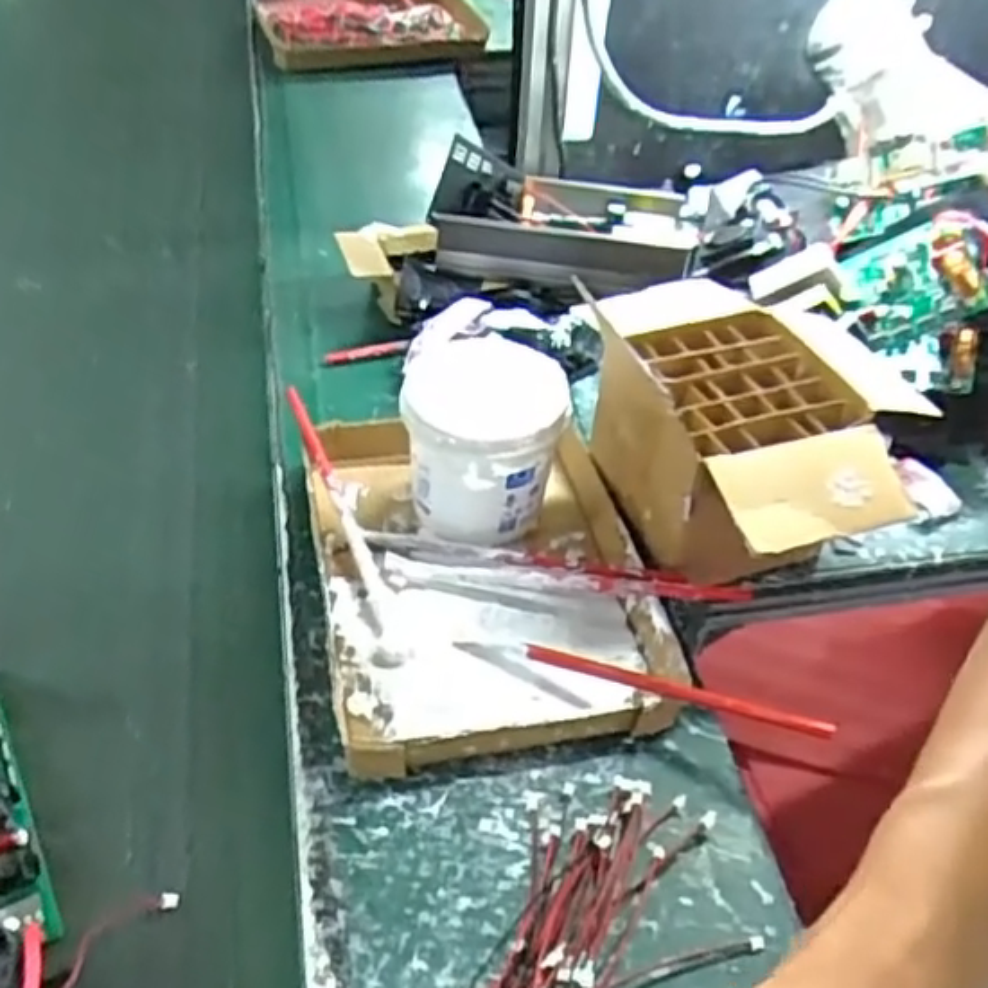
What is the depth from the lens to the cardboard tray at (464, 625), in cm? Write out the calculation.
Edges: (328, 661), (688, 663)
Actual size parallel to the image plane ≈ 27.5 cm
Size in pixels = √((688 − 328)² + (663 − 661)²) = 360 px
Focal length ≈ 1010 px
Distance = focal length × actual size / size in pixels = 1010 × 27.5 / 360 = 77.2 cm
